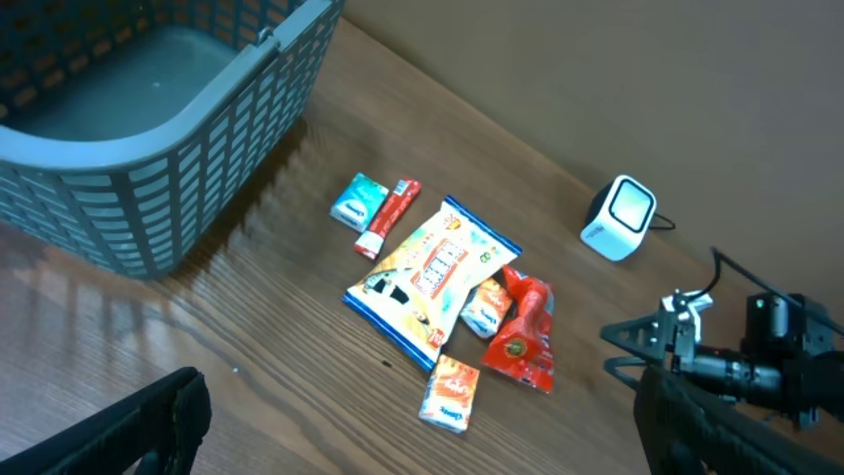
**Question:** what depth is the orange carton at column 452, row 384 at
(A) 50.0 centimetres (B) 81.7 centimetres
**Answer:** A

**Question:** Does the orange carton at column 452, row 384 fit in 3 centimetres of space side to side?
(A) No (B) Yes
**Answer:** A

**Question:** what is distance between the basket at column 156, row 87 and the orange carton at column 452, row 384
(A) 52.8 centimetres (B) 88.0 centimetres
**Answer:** A

